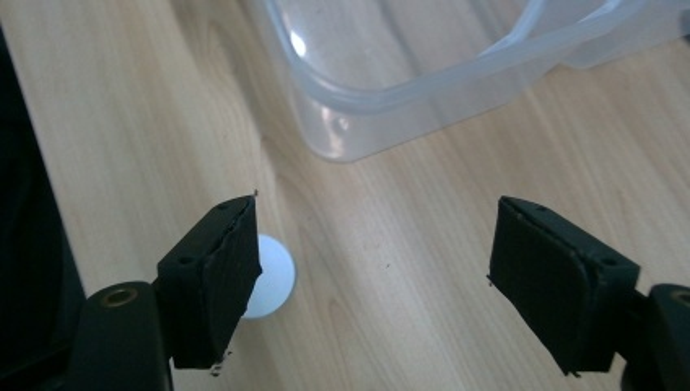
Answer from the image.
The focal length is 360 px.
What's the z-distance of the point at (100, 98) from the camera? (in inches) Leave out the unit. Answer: 9.3
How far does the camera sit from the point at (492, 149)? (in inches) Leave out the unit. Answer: 10.1
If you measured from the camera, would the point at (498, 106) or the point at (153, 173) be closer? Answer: point at (153, 173)
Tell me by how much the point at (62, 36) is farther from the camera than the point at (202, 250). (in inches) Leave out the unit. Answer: 6.7
